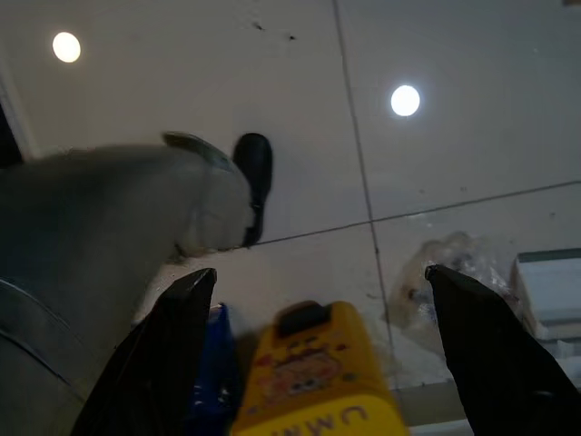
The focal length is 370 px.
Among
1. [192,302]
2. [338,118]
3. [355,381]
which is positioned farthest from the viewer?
[338,118]

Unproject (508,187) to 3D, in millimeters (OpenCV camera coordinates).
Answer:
(367, -43, 616)

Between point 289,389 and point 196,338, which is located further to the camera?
point 289,389

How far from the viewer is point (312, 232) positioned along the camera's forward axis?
0.66 m

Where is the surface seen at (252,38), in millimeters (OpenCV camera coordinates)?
(-60, -279, 587)

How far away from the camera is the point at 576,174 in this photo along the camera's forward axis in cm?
60.7

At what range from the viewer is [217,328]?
680 millimetres

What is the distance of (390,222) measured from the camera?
643 mm

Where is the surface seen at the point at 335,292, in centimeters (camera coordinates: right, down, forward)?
(8.2, 14.6, 67.4)

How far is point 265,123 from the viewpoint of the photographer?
62.1 cm

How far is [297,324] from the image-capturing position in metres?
0.65

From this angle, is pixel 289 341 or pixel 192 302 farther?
pixel 289 341

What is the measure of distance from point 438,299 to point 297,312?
583 millimetres

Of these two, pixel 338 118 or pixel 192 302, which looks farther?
pixel 338 118

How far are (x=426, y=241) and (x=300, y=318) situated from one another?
259 mm

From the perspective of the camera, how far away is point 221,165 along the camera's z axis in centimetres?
29.8

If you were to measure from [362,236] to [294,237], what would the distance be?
12.1cm

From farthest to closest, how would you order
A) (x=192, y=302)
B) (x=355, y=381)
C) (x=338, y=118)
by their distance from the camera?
(x=338, y=118)
(x=355, y=381)
(x=192, y=302)

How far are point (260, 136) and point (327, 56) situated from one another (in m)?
0.17

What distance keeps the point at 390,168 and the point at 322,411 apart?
38.9cm

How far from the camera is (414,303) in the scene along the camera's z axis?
0.66 metres

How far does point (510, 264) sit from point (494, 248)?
0.04m

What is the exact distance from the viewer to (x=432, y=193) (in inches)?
24.69
